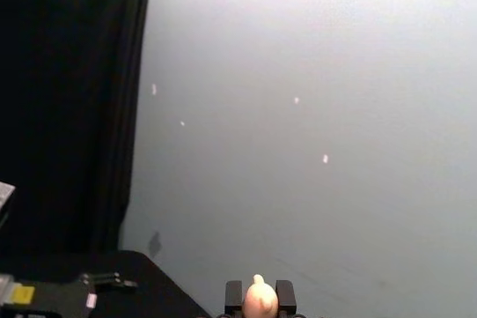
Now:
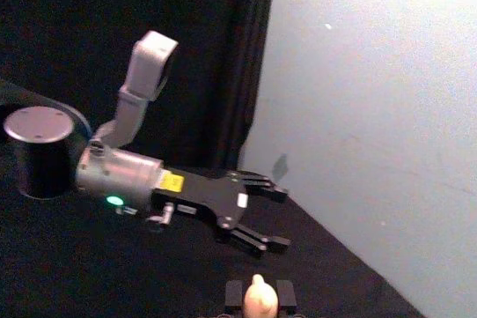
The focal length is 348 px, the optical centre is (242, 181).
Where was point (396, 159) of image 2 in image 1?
[237, 237]
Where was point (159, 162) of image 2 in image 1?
[8, 277]
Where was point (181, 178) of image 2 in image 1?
[32, 288]
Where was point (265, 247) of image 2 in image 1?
out of view
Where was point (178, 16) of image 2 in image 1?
[46, 110]
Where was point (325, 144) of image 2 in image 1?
[187, 224]
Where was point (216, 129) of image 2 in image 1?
[93, 211]
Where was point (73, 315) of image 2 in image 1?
out of view
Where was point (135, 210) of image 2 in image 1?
out of view
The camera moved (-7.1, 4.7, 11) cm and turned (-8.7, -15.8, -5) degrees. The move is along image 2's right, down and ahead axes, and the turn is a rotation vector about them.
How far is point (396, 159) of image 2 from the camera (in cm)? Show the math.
Same point in image 1: (237, 237)
Lens distortion: small
Corrected for the turn = (237, 237) rotated by (8.7, 15.8, 5) degrees = (332, 188)
Parallax in x = 332 - 396 = -64 px
Pixels from centre = 332 - 242 = 90 px
Depth = (focal length * move right - pixels from centre * move ahead) / parallax = (348 * (-7.1) - 90 * 11) / (-64) = (-2470.8 - 990) / (-64) = -3460.8 / (-64) = 54.1 cm
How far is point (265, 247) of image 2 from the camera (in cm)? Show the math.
Same point in image 1: out of view, so can't triangulate
Depth by eye ≈ 34.2 cm
